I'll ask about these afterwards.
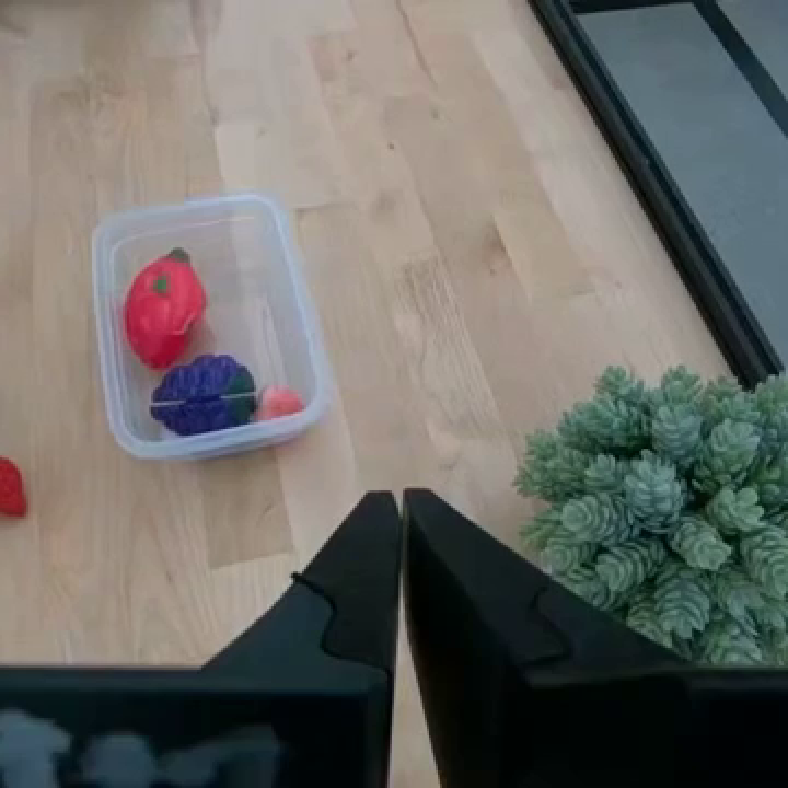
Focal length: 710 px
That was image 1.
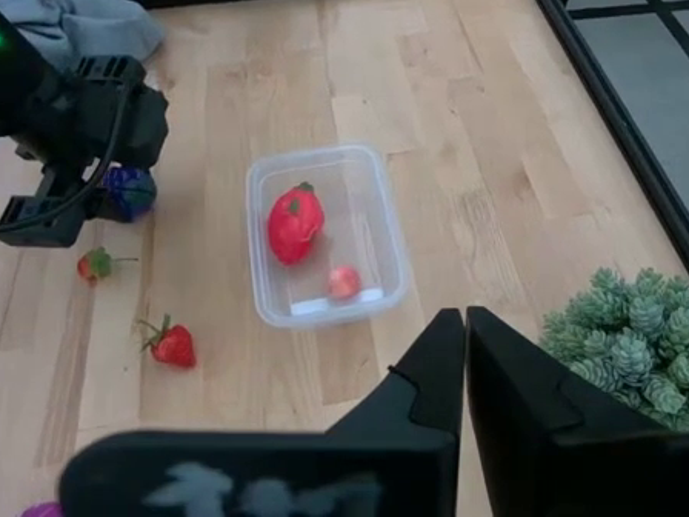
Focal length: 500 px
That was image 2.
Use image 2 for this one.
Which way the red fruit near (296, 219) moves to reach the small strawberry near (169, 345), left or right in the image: left.
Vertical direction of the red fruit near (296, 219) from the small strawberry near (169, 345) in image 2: up
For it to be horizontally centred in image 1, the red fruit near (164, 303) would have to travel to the right.
